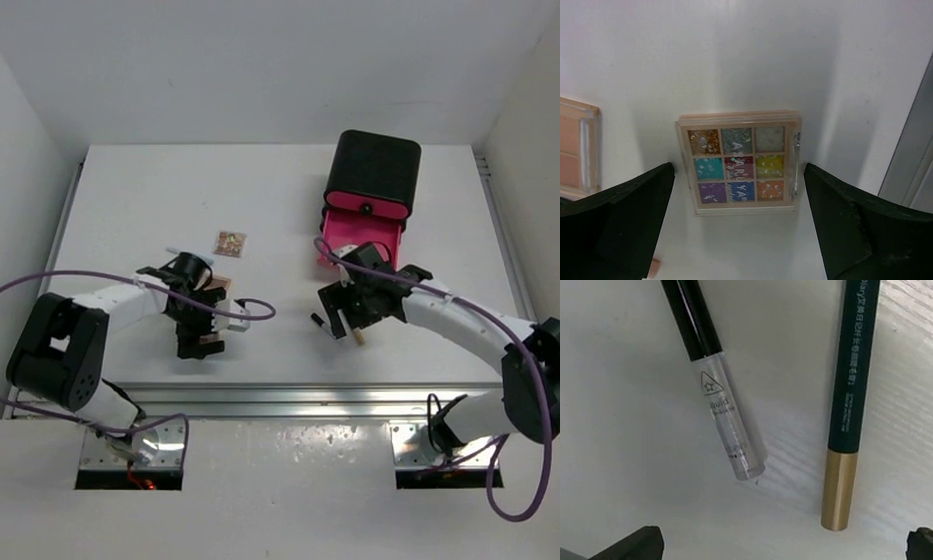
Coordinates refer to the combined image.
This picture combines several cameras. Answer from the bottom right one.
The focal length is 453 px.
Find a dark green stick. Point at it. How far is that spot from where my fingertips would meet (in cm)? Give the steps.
Where the fingertips would meet: pixel (783, 535), depth ~ 14.9 cm
Dark green stick: pixel (850, 371), depth ~ 18.1 cm
Ahead = object depth - fingertip depth = 18.1 - 14.9 = 3.2 cm
Right of the fingertips ~ 2.6 cm
Down from the fingertips ~ -6.1 cm
Total distance = sqrt(ahead**2 + right**2 + down**2) = sqrt(3.2**2 + 2.6**2 + (-6.1)**2) = 7.4 cm
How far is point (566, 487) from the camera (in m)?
0.221
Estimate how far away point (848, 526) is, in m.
0.222
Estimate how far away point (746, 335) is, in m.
0.187
